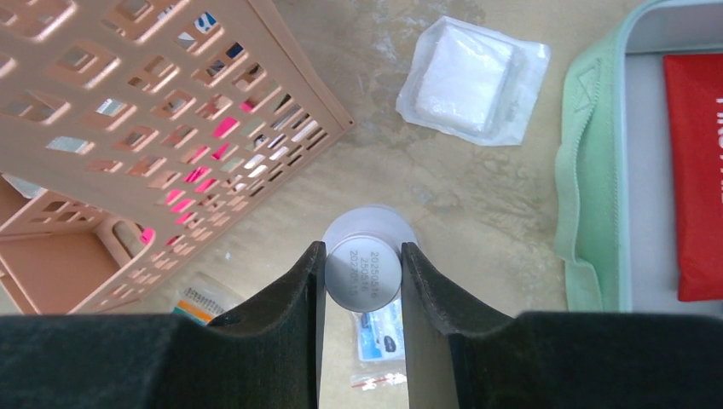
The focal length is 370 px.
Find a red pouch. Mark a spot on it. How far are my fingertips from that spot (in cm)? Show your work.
Where the fingertips would meet: pixel (364, 248), depth ~ 15.0 cm
Red pouch: pixel (694, 72), depth ~ 27.8 cm
Forward = object depth - fingertip depth = 27.8 - 15.0 = 12.8 cm
Right of the fingertips ~ 24.9 cm
Down from the fingertips ~ -12.1 cm
Straight-line distance = sqrt(forward**2 + right**2 + down**2) = sqrt(12.8**2 + 24.9**2 + (-12.1)**2) = 30.5 cm
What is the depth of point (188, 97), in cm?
15.4
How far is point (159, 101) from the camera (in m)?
0.134
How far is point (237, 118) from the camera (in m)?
0.184
